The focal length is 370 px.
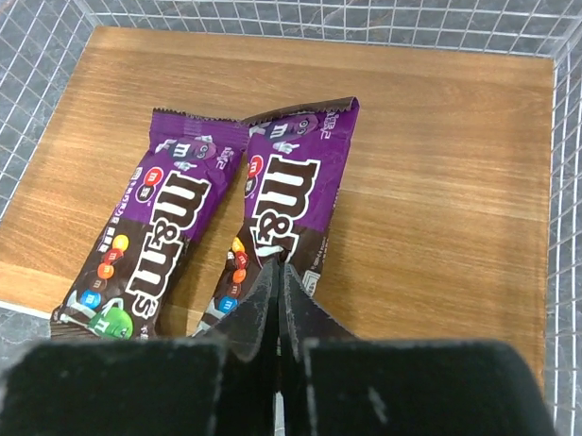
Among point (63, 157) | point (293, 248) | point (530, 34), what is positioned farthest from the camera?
point (63, 157)

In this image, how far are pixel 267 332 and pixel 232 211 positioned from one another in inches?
4.72

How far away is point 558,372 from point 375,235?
9.4 centimetres

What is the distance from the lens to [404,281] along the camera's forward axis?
172 millimetres

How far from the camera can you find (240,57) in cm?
22.9

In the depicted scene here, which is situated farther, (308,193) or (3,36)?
(3,36)

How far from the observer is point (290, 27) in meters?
0.227

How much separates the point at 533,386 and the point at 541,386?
15.6 cm

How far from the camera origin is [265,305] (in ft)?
0.323

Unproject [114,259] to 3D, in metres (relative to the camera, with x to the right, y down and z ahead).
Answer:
(-0.086, 0.020, 0.178)

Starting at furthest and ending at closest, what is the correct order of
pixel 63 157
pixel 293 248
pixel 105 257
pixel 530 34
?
pixel 63 157 → pixel 530 34 → pixel 105 257 → pixel 293 248

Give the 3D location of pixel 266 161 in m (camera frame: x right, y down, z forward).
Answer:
(-0.011, -0.025, 0.164)

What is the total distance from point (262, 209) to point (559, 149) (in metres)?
0.151

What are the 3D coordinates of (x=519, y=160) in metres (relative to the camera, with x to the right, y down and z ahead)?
(0.113, -0.028, 0.183)

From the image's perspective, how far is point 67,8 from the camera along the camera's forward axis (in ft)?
0.769

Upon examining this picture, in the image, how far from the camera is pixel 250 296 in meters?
0.106

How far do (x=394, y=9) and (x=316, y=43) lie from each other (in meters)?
0.047

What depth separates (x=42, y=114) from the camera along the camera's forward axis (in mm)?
232

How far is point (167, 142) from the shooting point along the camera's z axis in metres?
0.201

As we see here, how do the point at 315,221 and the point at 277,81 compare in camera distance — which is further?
the point at 277,81

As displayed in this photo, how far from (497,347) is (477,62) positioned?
0.703 ft

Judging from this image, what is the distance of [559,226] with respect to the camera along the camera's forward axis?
0.172 meters

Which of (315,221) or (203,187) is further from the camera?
(203,187)
